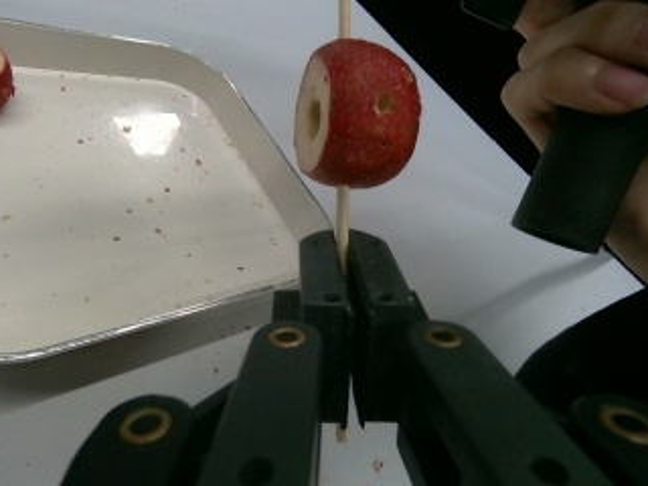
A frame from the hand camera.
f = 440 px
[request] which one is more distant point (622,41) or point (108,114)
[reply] Point (108,114).
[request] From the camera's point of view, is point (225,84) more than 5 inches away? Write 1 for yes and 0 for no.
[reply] 1
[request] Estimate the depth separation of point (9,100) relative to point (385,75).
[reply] About 3.5 inches.
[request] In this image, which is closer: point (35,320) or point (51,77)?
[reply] Point (35,320).
